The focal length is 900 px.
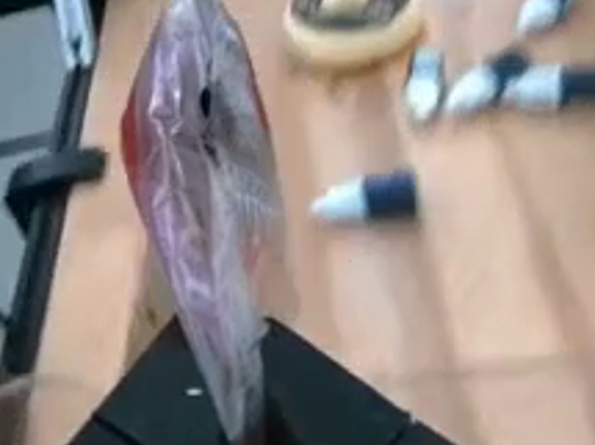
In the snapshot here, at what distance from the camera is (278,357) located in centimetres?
9.1

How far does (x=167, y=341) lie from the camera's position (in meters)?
0.093

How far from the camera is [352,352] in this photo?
0.379 meters

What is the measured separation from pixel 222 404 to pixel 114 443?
1.3cm

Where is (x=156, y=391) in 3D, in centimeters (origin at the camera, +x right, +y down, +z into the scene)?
(-1.3, 1.5, 8.0)

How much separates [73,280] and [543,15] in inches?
11.48

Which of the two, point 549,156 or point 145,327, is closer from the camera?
point 145,327

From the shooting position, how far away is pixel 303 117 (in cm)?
50.6

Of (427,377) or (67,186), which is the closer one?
(427,377)

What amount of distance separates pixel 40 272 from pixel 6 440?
12.0 cm

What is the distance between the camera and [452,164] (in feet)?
1.486

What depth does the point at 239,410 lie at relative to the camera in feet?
0.273

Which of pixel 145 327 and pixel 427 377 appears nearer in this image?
pixel 427 377

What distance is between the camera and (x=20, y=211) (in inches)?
19.92

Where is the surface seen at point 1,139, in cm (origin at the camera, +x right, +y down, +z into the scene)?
(-75.5, -21.0, 218.3)

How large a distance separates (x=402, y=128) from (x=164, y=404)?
1.357 ft

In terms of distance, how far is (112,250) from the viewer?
0.454m
